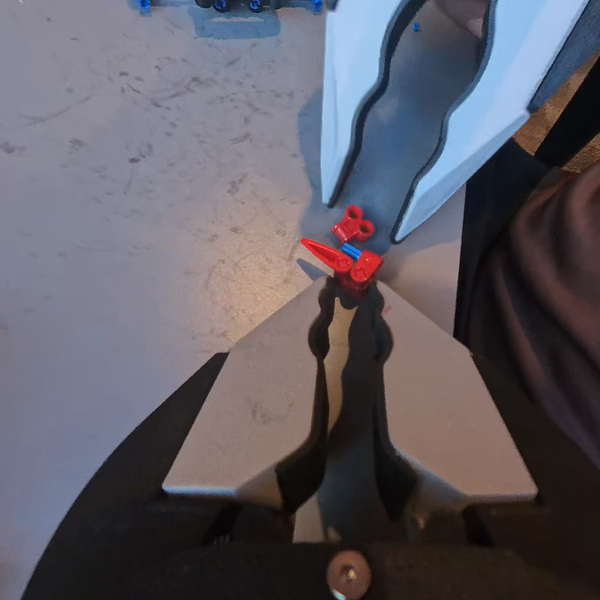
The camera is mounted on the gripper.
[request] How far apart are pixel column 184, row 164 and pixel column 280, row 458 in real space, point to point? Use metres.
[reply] 0.135 meters
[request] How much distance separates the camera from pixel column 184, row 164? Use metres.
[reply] 0.164 meters
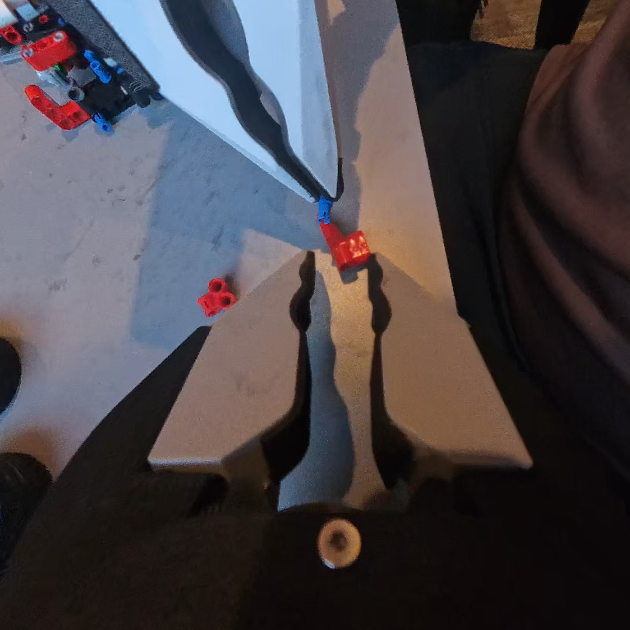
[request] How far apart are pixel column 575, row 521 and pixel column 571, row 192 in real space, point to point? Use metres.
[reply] 0.167 meters
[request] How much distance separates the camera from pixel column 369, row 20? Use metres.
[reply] 0.185 meters
